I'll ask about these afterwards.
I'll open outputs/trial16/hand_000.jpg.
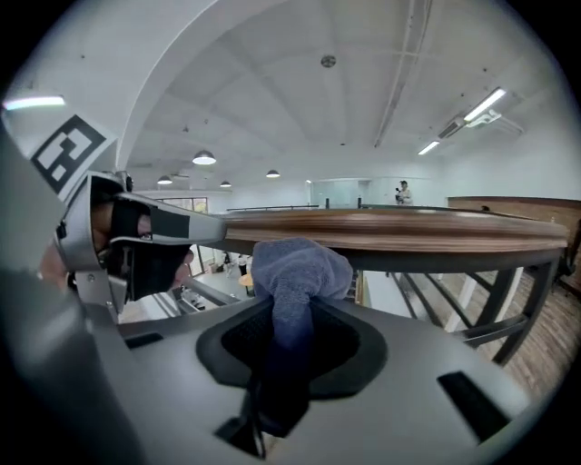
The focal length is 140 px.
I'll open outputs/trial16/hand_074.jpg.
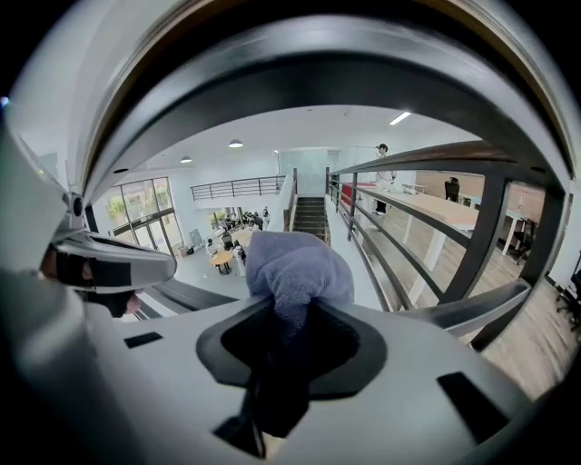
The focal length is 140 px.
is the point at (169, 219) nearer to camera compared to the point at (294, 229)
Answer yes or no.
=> no
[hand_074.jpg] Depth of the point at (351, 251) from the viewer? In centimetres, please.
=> ~158 cm
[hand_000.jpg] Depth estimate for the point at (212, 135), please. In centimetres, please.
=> ~375 cm
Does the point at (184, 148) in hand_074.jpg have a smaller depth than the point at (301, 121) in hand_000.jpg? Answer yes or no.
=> no
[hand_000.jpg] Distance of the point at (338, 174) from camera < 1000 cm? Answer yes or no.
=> yes
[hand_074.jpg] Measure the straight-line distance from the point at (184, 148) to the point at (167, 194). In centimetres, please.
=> ~271 cm
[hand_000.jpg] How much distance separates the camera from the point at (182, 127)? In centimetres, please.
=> ~284 cm
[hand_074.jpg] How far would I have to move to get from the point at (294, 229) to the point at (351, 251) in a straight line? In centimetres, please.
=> ~370 cm
